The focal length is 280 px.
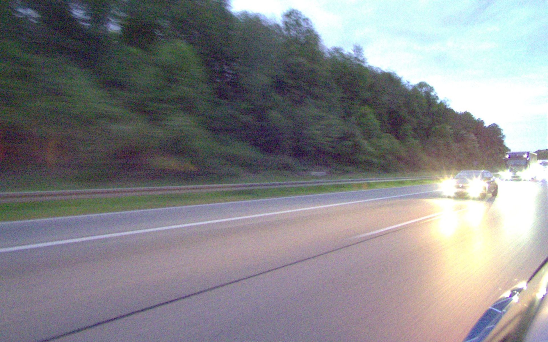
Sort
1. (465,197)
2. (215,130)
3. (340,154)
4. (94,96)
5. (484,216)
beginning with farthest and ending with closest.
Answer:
(340,154), (215,130), (94,96), (465,197), (484,216)

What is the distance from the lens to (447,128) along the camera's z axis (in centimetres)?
6722

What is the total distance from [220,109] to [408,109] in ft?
153

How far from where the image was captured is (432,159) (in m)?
56.4

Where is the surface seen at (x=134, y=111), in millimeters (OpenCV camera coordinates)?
(-10655, -4211, 22183)

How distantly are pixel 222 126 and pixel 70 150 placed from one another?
15404 mm

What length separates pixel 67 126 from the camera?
19854mm

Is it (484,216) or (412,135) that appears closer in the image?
(484,216)

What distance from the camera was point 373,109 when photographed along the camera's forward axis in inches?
1944

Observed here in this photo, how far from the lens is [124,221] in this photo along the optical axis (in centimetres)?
825

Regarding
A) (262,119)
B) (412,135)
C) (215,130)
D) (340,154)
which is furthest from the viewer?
(412,135)

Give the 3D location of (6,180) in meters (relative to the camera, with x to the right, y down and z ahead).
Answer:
(-15.13, 0.70, 16.22)

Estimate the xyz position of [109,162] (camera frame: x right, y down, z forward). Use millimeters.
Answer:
(-10474, -352, 18430)

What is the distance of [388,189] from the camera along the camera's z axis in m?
20.9

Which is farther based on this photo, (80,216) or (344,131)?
(344,131)

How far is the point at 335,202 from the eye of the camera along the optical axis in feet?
41.8

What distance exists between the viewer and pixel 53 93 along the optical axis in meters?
19.9

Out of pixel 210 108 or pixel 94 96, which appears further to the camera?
pixel 210 108

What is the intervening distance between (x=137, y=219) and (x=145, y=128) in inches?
553

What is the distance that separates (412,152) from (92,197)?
55.5 m

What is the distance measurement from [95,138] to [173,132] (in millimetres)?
5948

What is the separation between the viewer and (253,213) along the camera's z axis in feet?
31.5

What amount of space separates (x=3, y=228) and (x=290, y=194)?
11956 millimetres
